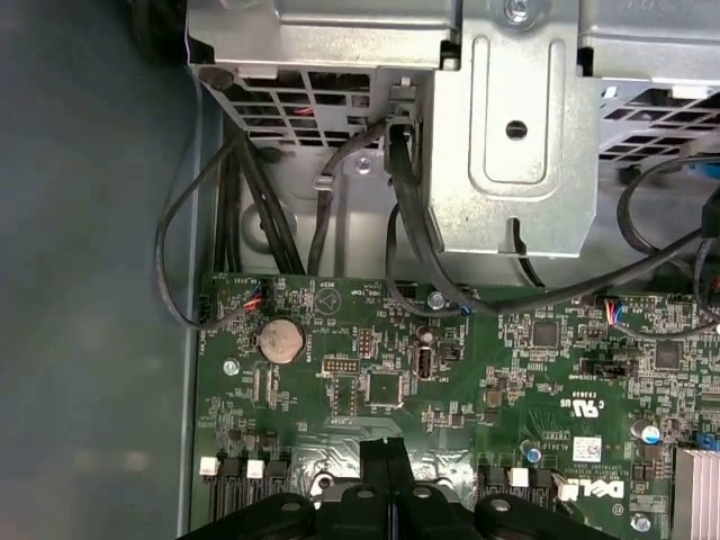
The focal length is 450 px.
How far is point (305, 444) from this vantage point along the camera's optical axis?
0.209 m

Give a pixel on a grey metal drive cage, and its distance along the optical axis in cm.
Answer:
(512, 125), 12.9 cm

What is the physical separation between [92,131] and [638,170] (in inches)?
9.39

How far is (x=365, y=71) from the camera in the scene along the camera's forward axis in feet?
0.439

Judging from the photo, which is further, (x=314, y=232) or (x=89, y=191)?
(x=314, y=232)

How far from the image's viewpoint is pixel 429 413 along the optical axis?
8.20 inches

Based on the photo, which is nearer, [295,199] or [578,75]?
[578,75]

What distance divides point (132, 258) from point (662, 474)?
9.68 inches

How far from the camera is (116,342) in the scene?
144 millimetres

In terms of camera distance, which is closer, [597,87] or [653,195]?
[597,87]

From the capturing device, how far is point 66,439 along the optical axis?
12.1cm

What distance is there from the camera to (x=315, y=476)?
0.682 feet

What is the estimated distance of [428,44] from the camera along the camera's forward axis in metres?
0.129

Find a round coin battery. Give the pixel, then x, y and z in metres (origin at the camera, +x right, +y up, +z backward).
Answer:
[282, 335], at (-0.034, -0.028, -0.203)

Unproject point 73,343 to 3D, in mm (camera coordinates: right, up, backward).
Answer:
(-78, -19, -121)

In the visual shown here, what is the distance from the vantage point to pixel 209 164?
189 mm

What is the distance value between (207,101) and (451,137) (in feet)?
0.423

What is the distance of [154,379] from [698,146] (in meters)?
0.240

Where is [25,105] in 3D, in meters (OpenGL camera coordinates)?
(-0.072, 0.037, -0.096)
